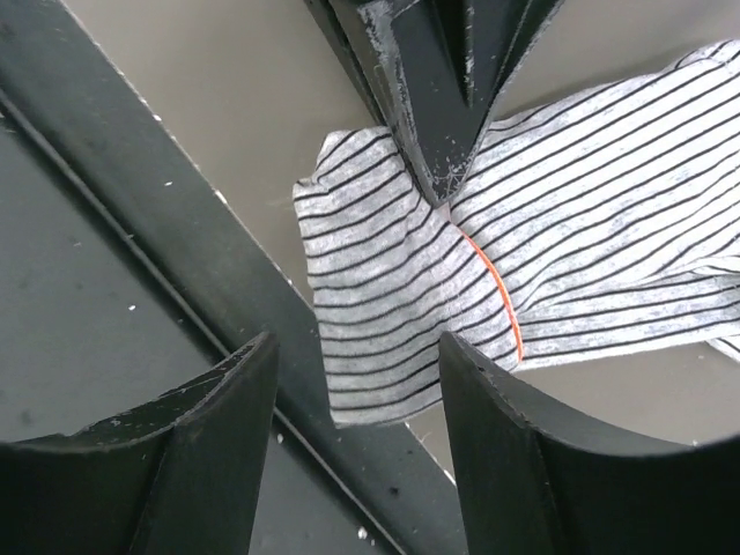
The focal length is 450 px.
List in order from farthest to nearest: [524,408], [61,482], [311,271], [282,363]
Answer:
[282,363] > [311,271] > [524,408] > [61,482]

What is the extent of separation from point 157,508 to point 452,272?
114 mm

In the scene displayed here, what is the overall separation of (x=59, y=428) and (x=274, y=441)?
7.6 centimetres

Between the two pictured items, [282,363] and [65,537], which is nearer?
[65,537]

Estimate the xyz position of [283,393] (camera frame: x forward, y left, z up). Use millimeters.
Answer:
(183, 35, -45)

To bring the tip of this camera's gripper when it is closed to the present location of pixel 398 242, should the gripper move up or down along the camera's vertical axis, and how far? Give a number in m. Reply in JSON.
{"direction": "up", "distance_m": 0.033}

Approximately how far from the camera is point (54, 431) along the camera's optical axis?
159 mm

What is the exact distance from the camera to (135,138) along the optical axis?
164 millimetres

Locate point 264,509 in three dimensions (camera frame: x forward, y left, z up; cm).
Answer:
(17.4, 4.1, -8.8)

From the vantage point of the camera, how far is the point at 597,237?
0.528 feet

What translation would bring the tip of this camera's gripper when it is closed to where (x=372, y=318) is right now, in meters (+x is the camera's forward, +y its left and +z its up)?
(0.007, -0.005, 0.007)

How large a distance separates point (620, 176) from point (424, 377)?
0.100 metres

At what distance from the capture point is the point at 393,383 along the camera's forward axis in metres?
0.159

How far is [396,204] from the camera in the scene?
151mm

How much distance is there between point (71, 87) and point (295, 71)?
0.082 metres

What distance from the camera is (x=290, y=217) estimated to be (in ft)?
0.544

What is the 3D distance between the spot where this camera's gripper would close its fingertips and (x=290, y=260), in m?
0.042

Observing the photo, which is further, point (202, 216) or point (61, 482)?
point (202, 216)

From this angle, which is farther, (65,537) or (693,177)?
(693,177)

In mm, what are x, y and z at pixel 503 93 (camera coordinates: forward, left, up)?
(130, -39, 54)

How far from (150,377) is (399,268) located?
98mm

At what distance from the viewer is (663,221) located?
0.161m

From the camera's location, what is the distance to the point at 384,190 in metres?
0.150

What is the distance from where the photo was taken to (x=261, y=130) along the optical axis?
0.161 m

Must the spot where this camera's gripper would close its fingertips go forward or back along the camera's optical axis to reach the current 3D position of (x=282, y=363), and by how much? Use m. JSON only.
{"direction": "forward", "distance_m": 0.031}

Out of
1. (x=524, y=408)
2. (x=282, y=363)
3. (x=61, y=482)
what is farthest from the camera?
(x=282, y=363)
